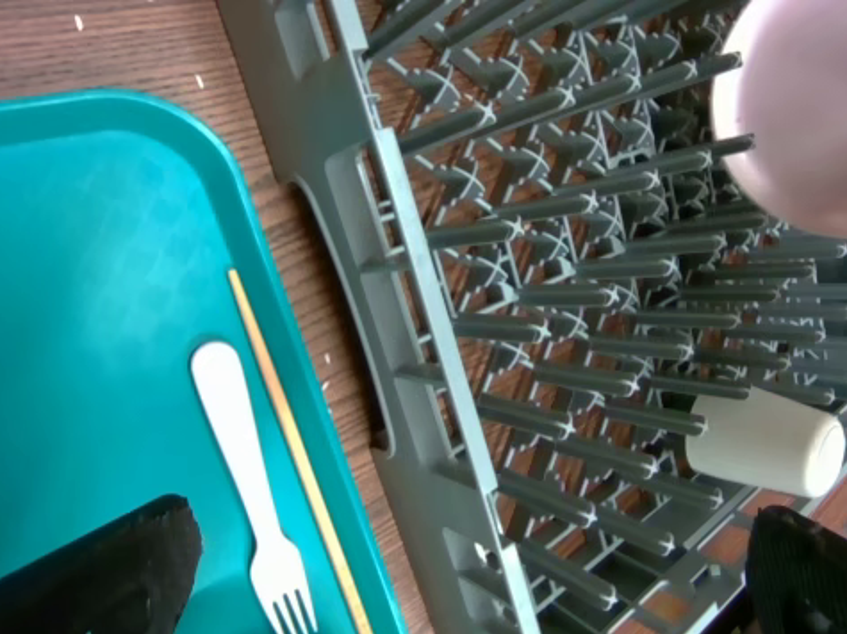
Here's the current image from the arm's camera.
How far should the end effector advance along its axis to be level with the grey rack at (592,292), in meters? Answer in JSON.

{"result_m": 0.220}

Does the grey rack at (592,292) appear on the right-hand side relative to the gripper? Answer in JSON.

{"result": true}

